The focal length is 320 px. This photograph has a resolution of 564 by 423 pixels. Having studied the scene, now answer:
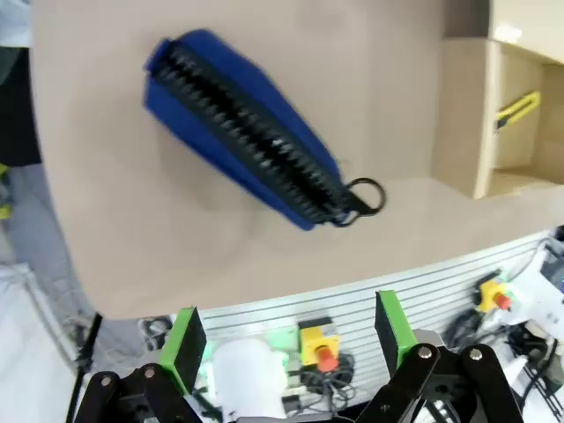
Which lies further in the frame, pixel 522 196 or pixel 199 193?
pixel 522 196

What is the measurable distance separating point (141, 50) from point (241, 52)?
97 millimetres

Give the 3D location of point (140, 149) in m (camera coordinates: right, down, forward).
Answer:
(-0.144, -0.067, 0.296)

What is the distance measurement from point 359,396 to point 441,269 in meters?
0.455

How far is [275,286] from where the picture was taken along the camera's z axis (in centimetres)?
40.9

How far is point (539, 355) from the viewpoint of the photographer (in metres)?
1.783

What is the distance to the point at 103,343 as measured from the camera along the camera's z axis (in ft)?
4.434

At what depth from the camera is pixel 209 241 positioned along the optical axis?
0.359 meters

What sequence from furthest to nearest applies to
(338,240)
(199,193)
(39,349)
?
(39,349), (338,240), (199,193)

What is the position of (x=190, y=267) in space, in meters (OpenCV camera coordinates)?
(-0.110, 0.061, 0.368)

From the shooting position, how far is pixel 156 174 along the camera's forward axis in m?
0.311

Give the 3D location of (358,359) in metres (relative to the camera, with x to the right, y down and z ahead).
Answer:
(0.192, 0.366, 0.742)

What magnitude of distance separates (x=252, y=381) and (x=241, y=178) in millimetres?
436

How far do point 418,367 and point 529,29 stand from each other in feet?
1.244

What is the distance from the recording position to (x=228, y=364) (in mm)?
564

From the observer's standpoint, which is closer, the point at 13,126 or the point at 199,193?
the point at 199,193

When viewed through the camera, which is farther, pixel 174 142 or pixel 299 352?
pixel 299 352

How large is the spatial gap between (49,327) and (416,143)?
1742 mm

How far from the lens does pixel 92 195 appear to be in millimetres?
302

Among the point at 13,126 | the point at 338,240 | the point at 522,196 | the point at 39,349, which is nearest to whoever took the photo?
the point at 338,240

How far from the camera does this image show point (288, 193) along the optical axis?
0.794 ft

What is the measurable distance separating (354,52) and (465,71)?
0.126 m

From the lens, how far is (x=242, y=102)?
0.210 meters
